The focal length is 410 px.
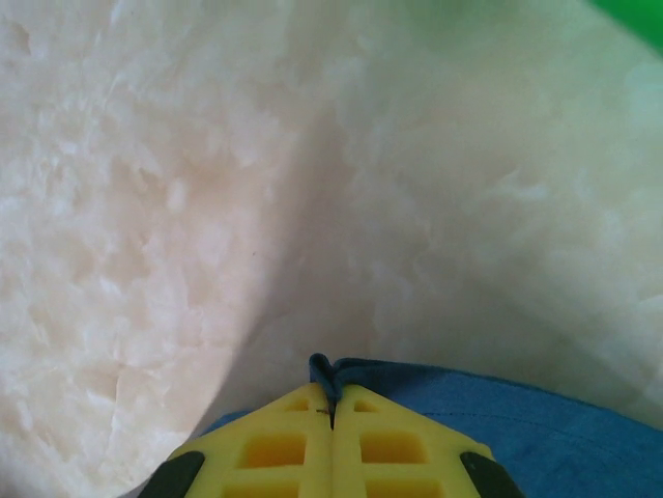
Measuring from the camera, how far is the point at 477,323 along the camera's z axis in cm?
16.6

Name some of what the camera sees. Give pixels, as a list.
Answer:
- cloth (323, 371)

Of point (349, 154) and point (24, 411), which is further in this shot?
point (24, 411)

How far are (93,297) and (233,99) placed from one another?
154 mm

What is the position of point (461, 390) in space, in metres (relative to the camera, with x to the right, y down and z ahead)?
(0.051, 0.054, 0.160)

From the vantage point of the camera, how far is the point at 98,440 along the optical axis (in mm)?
279

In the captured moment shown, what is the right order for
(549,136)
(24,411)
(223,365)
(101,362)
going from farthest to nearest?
(24,411), (101,362), (223,365), (549,136)

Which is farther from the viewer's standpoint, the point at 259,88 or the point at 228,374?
the point at 228,374

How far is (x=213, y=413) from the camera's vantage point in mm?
233

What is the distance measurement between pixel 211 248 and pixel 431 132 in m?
0.120

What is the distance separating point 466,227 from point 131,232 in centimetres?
17.7

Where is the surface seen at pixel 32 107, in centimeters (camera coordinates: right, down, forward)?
(-17.2, -8.4, 23.1)

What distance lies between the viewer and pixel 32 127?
23.5 centimetres

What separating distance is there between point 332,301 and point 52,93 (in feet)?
0.636

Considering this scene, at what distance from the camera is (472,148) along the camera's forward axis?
15.2 cm

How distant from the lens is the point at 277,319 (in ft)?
0.663

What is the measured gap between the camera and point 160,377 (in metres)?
0.242

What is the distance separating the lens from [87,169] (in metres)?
0.227
